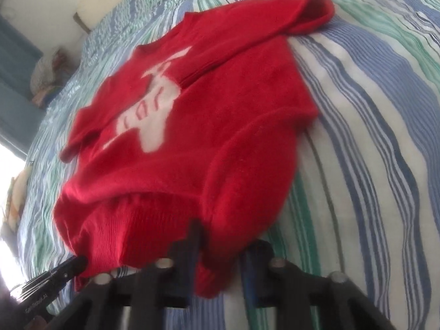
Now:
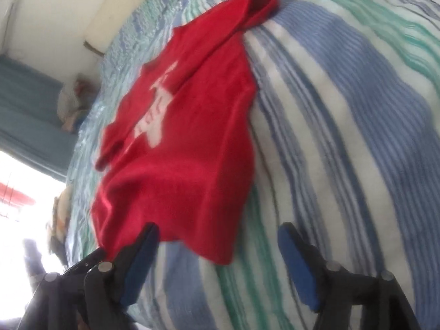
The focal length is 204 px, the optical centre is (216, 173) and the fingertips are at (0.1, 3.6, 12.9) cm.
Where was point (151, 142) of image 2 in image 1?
[146, 143]
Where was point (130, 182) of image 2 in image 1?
[109, 187]
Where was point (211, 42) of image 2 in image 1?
[244, 37]
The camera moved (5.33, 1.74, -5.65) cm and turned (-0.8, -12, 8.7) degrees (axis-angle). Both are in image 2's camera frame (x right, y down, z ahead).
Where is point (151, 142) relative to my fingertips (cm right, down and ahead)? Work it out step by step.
In image 1: (146, 143)
Lens distortion: small
With the camera's turn undone = (146, 143) rotated by (0.8, 12, -8.7) degrees = (187, 149)
Parallax in x = 187 - 151 = 36 px
Pixels from centre = 187 - 216 = -29 px
Depth = (focal length * move right - pixels from centre * move ahead) / parallax = (204 * 5.33 - (-29) * (-5.65)) / 36 = (1087.32 - 163.85) / 36 = 923.47 / 36 = 25.7 cm
Right of the camera ~ -8.6 cm
Down from the camera ~ -4.1 cm
From the fingertips = (right, down, depth) - fingertips = (-8.6, -4.1, 25.7) - (0.1, 3.6, 12.9) = (-8.7, -7.7, 12.8) cm
Between the fingers? no
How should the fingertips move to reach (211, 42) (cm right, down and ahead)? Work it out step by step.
In image 1: (244, 37)
Lens distortion: large, but it mostly cancels out here
With the camera's turn undone = (244, 37) rotated by (0.8, 12, -8.7) degrees = (267, 21)
Parallax in x = 267 - 211 = 56 px
Pixels from centre = 267 - 216 = 51 px
Depth = (focal length * move right - pixels from centre * move ahead) / parallax = (204 * 5.33 - 51 * (-5.65)) / 56 = (1087.32 - (-288.15)) / 56 = 1375.47 / 56 = 24.6 cm
Right of the camera ~ -0.8 cm
Down from the camera ~ -18.5 cm
From the fingertips = (right, down, depth) - fingertips = (-0.8, -18.5, 24.6) - (0.1, 3.6, 12.9) = (-0.9, -22.1, 11.7) cm
Between the fingers? no
